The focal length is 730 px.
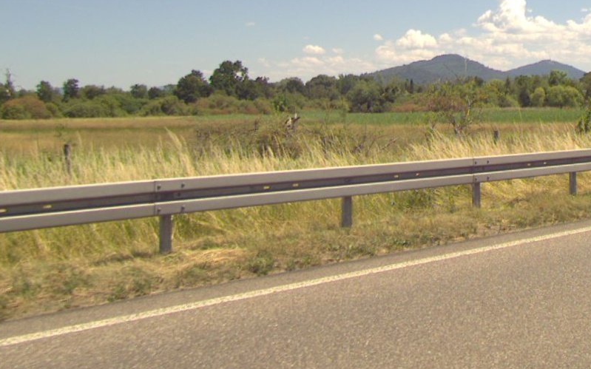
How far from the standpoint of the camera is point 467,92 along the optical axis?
2403 centimetres

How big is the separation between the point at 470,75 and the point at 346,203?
16668mm

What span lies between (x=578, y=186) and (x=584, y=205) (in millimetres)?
1788

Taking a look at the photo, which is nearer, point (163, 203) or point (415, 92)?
point (163, 203)

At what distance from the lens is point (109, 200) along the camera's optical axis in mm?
6403

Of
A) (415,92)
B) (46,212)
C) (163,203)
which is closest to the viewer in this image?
(46,212)

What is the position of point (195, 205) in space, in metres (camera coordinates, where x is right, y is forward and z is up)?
(-0.86, 6.75, -0.16)

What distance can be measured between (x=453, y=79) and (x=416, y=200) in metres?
15.5

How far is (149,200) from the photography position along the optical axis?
21.4ft

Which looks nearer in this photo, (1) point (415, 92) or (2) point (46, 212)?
(2) point (46, 212)

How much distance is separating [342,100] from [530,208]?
19.3m

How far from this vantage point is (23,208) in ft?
19.9

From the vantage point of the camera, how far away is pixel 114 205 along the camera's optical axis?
21.0 feet

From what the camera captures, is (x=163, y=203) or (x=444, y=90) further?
(x=444, y=90)

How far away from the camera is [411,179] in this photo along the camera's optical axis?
813cm

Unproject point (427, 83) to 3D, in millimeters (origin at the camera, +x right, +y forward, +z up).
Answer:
(4578, 24678, 3328)

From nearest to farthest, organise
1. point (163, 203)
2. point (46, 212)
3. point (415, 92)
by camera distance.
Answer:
point (46, 212), point (163, 203), point (415, 92)

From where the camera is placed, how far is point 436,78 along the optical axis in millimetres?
24779

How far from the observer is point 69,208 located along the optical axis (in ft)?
20.3

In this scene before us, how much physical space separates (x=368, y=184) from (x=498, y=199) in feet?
8.79

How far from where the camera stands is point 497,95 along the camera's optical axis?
81.4 feet

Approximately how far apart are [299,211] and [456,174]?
2.13 metres

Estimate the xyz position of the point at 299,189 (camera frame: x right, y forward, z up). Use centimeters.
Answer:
(7, 738, -4)
